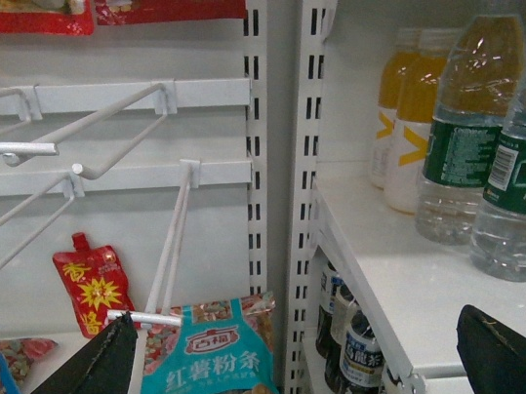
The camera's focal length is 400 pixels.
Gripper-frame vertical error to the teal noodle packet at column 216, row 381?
down: 31.6 cm

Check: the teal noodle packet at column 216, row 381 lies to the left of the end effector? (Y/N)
Y

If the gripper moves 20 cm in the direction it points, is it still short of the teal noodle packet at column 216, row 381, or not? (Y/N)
Y

